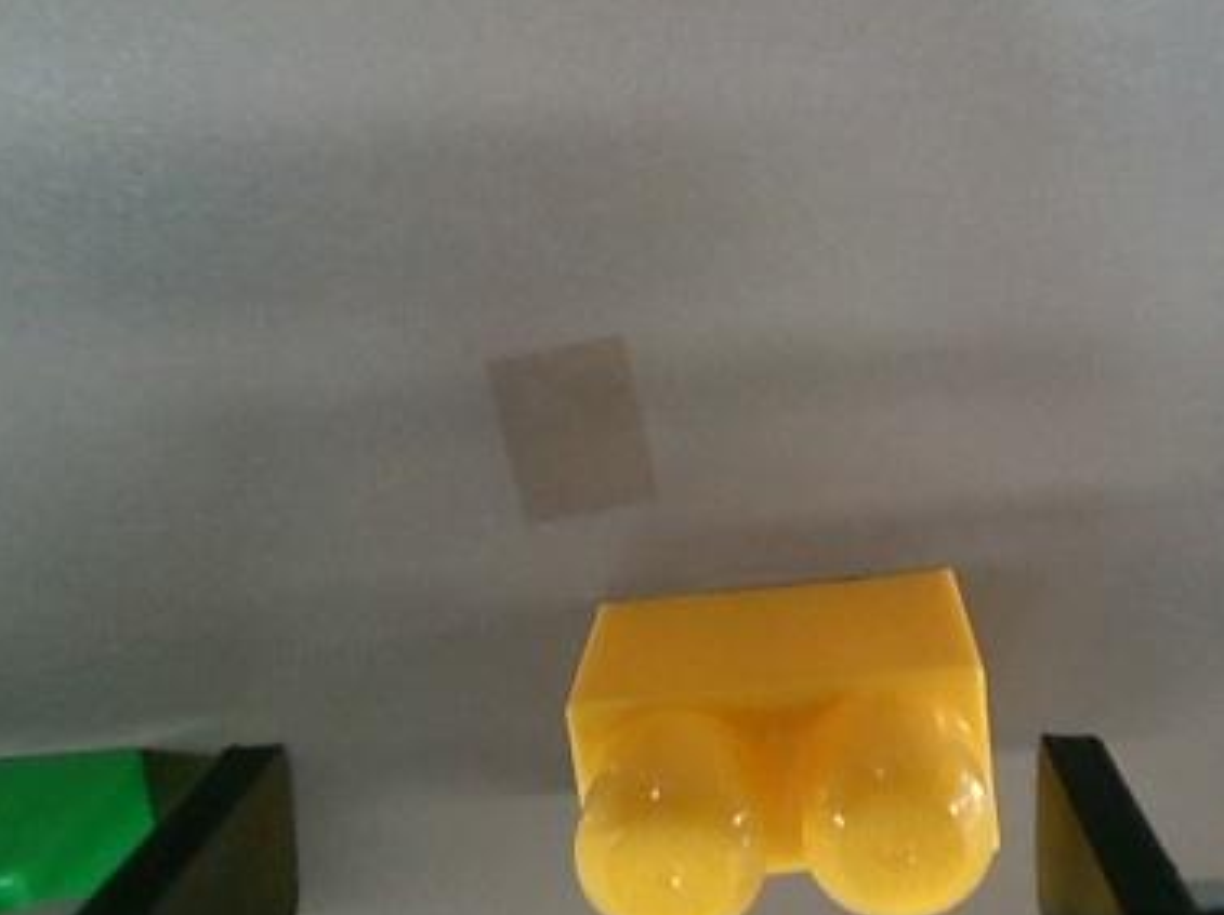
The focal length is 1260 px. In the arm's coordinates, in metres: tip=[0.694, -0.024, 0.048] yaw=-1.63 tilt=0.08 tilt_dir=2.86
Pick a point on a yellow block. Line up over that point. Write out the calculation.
Yellow block: at (793, 728)
Where the gripper would land: (688, 646)
Offset right in the image: about 0.017 m
Offset up in the image: about -0.008 m
Image right, in the arm's axes = (cos(yaw), sin(yaw)) = (cos(-1.63), sin(-1.63)) = (-0.059, -0.998)
Image up, in the arm's axes = (-sin(yaw), cos(yaw)) = (0.998, -0.059)
Move = offset right * image right + offset up * image up = 0.017 * (-0.059, -0.998) + (-0.008) * (0.998, -0.059) = (-0.009, -0.016) m
New position = tip + move = (0.694, -0.024) + (-0.009, -0.016) = (0.685, -0.040) m
Length of the move = sqrt((-0.009)^2 + (-0.016)^2) = 0.018 m
Already lined up (within 0.02 m)? 0.018 < 0.02, so yes
